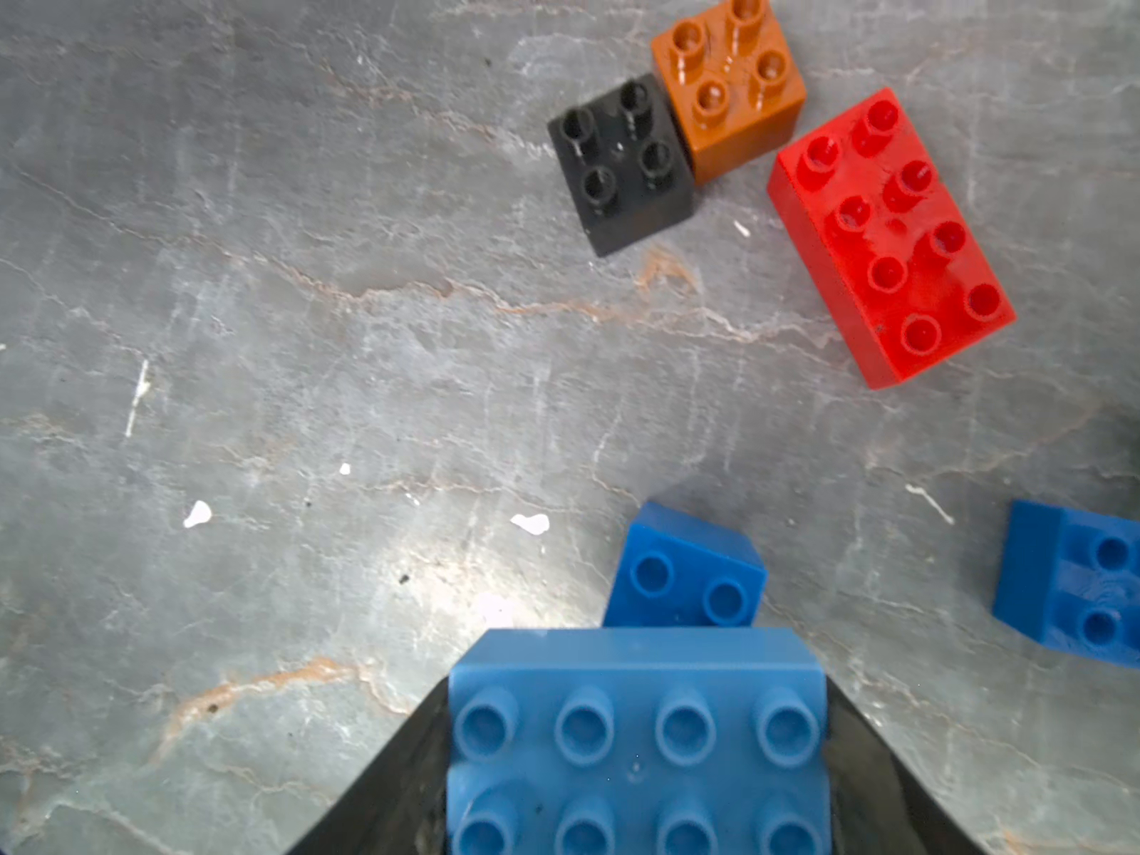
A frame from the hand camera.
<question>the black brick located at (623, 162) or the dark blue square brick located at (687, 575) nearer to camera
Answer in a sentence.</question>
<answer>Between the black brick located at (623, 162) and the dark blue square brick located at (687, 575), the lens is nearest to the dark blue square brick.</answer>
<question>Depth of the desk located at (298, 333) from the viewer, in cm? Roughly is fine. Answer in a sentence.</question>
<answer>The range from the camera to the desk located at (298, 333) is 16 centimeters.</answer>
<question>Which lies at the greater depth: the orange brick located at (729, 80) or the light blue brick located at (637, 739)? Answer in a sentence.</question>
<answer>Of the orange brick located at (729, 80) and the light blue brick located at (637, 739), the camera is farther from the orange brick.</answer>
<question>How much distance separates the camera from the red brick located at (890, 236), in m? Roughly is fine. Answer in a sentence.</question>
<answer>From where the picture was taken, the red brick located at (890, 236) is about 0.12 meters away.</answer>
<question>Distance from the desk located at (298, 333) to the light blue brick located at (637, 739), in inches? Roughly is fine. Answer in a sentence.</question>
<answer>As the crow flies, the light blue brick located at (637, 739) to the desk located at (298, 333) is 6 inches.</answer>
